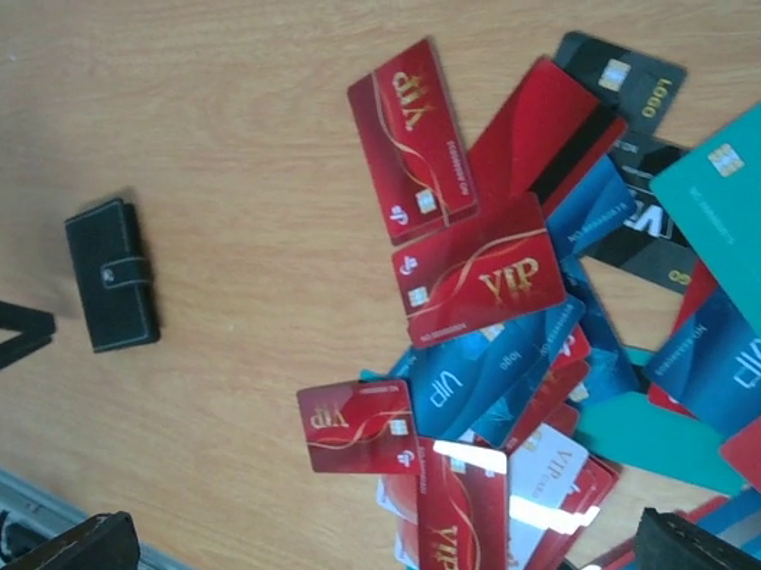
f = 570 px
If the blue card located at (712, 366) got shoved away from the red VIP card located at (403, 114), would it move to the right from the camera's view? Yes
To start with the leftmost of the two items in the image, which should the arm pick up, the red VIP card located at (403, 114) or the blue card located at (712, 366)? The red VIP card
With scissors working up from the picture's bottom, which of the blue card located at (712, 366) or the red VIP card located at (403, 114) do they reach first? The blue card
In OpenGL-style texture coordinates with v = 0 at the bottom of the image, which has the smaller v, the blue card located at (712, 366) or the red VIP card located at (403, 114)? The blue card
